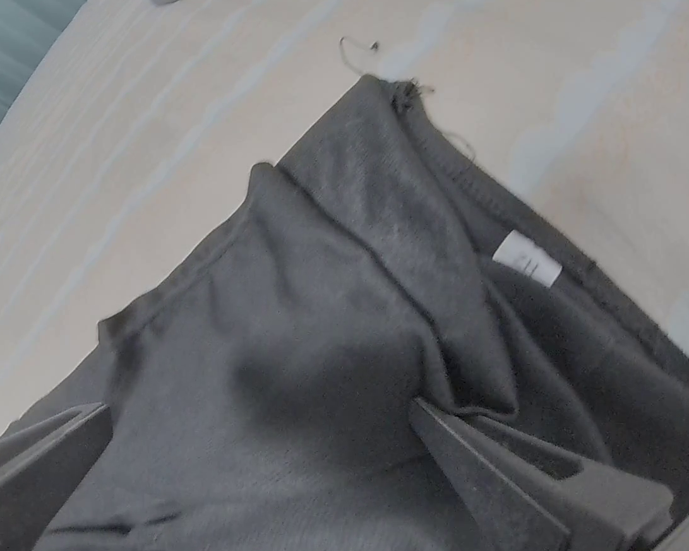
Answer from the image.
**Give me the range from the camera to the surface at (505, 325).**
About 98 millimeters.

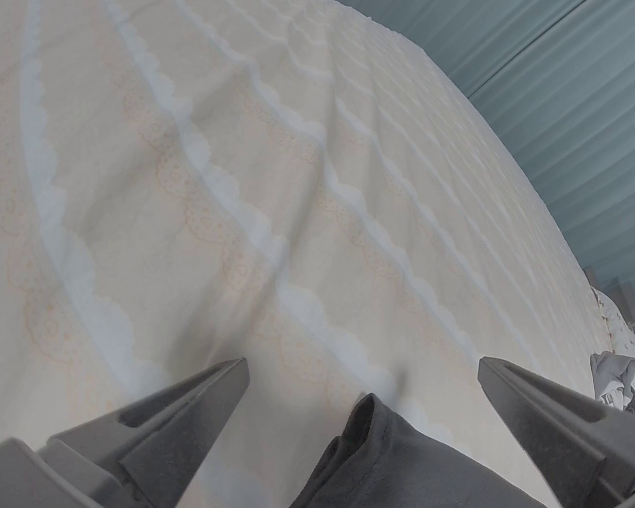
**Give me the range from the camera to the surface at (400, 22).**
About 1100 millimeters.

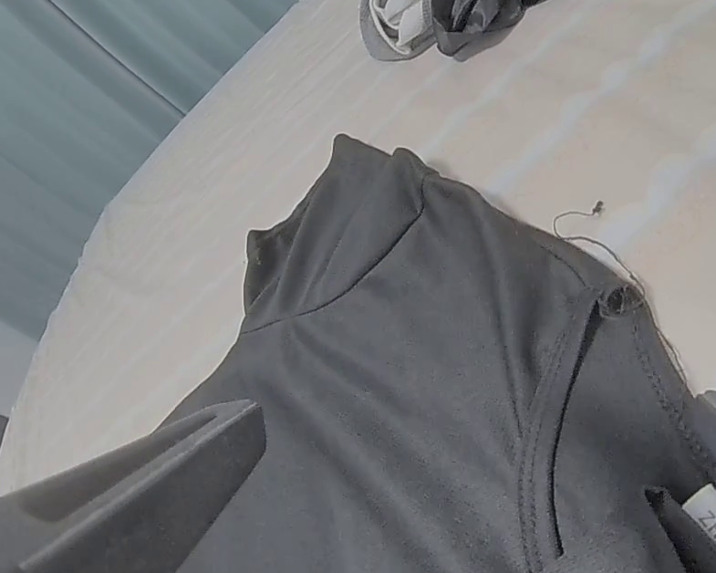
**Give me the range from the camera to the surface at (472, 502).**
About 172 millimeters.

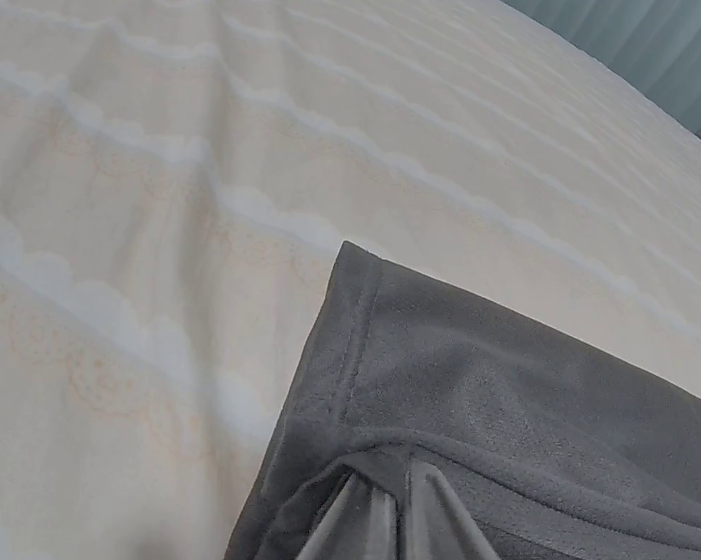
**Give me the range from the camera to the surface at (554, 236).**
About 217 millimeters.

